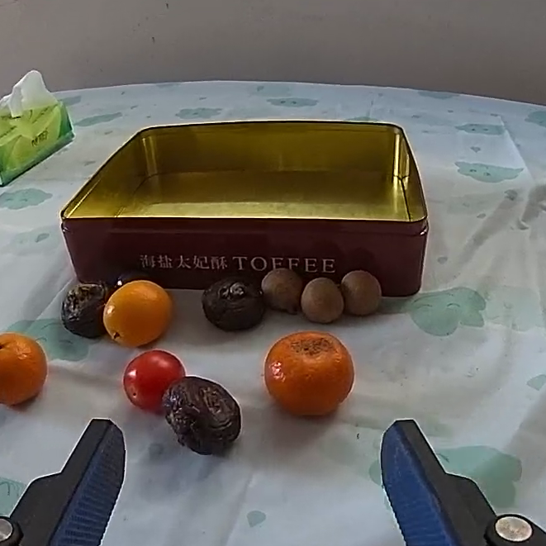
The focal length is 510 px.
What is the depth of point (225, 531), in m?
0.194
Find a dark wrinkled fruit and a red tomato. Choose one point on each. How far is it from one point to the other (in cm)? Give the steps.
Dark wrinkled fruit: pixel (201, 413), depth ≈ 21.5 cm
Red tomato: pixel (151, 372), depth ≈ 23.8 cm
Offset in the image plane ≈ 3.0 cm
Depth offset = 23.8 - 21.5 = 2.3 cm
Total distance = sqrt(offset in the image plane^2 + depth offset^2) = sqrt(3.0^2 + 2.3^2) = 3.8 cm
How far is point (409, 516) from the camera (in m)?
0.094
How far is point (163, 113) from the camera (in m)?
0.649
